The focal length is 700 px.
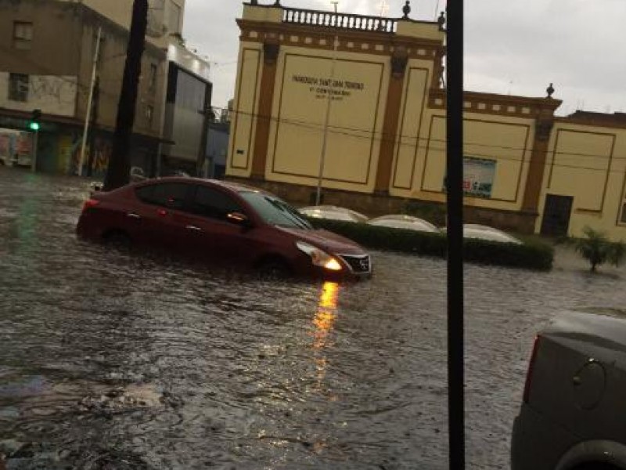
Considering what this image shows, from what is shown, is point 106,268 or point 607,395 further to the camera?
point 106,268

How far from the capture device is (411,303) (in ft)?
34.6

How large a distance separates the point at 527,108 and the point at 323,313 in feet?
108

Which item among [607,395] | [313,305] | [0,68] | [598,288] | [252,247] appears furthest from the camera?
[0,68]

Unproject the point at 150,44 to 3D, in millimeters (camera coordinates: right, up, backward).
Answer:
(-13221, 15515, -56969)

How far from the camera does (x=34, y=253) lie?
34.5 feet

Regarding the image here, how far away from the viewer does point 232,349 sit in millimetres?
6379

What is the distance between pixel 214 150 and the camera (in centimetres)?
7775

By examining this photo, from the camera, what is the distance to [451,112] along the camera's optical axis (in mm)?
2979

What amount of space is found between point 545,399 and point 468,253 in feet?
57.9

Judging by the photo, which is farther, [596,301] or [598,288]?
[598,288]

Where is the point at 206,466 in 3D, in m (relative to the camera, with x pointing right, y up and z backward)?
(-0.60, -1.29, -3.92)

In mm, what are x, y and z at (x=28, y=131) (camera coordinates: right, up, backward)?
(-18664, 6752, -45906)

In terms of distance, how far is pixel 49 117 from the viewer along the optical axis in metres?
45.7

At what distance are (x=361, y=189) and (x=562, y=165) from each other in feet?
36.2

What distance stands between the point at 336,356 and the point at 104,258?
5.31 m

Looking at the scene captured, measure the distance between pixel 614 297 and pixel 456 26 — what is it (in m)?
14.5

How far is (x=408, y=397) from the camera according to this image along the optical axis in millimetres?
5629

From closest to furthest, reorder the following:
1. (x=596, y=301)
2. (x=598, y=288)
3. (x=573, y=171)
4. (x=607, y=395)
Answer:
(x=607, y=395) → (x=596, y=301) → (x=598, y=288) → (x=573, y=171)

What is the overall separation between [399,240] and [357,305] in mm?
11327

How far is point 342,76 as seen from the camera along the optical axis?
39469mm

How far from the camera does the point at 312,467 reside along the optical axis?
4055 mm

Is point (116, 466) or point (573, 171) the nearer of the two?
point (116, 466)
